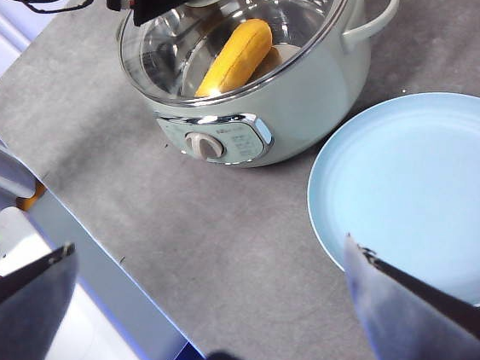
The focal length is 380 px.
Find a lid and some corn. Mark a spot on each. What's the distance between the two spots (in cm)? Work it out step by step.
Lid: pixel (168, 53), depth ≈ 44.4 cm
Corn: pixel (247, 46), depth ≈ 41.0 cm
Gap in the image plane ≈ 8.9 cm
Depth gap = 44.4 - 41.0 = 3.4 cm
Distance = sqrt(gap in the image plane^2 + depth gap^2) = sqrt(8.9^2 + 3.4^2) = 9.5 cm
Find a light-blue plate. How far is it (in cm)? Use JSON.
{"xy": [396, 176], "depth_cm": 36.8}
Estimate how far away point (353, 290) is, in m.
0.126
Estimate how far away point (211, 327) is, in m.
0.385
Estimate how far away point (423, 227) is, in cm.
33.9
